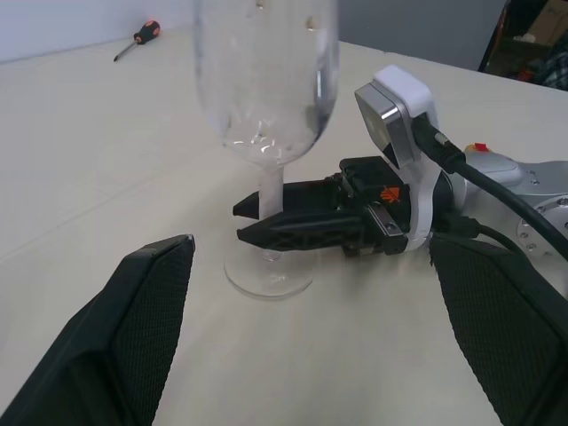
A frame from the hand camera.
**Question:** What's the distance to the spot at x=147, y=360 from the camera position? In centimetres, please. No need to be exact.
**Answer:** 7 cm

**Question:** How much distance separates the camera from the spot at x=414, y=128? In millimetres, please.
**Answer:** 171 mm

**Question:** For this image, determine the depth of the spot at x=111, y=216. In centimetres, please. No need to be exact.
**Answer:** 27 cm

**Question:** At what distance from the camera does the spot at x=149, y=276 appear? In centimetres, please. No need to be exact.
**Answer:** 7 cm

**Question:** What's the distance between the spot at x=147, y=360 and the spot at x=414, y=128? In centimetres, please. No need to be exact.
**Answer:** 15 cm

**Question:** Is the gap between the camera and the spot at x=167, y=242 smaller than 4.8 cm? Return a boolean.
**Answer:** false

